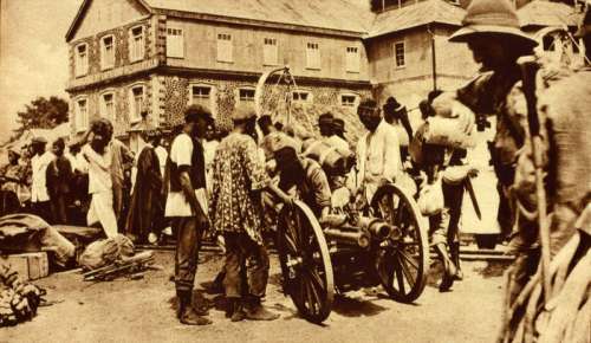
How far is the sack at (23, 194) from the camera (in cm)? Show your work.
Edge pixels: (22, 185), (22, 204)
True span ≈ 33.3 cm
Span in pixels = 204 − 185 = 19 px
Focal length ≈ 600 px
Distance from the camera = focal length × true span ÷ span in pixels = 600 × 33.3 ÷ 19 = 1051.6 cm
